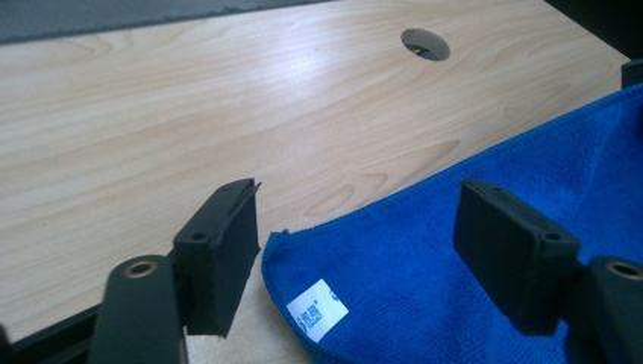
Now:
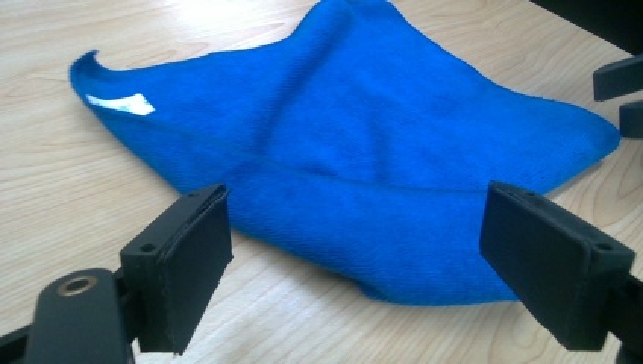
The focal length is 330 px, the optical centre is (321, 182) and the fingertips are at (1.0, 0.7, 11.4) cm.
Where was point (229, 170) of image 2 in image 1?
out of view
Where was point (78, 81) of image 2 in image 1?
[268, 274]
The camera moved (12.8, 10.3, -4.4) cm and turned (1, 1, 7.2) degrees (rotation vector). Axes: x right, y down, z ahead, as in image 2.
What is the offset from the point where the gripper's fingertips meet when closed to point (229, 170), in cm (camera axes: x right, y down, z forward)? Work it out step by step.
In image 1: out of view, so can't triangulate
Depth ~ 17.0 cm
Right of the camera = (x - centre x) * depth / focal length = (229 - 321) * 17.0 / 330 = -4.7 cm
Down from the camera = (y - centre y) * depth / focal length = (170 - 182) * 17.0 / 330 = -0.6 cm
Offset = (right, down, depth) - fingertips = (-4.7, -0.6, 17.0) - (1.0, 0.7, 11.4) = (-5.7, -1.3, 5.6) cm
Would the fingertips close on that exact spot? no
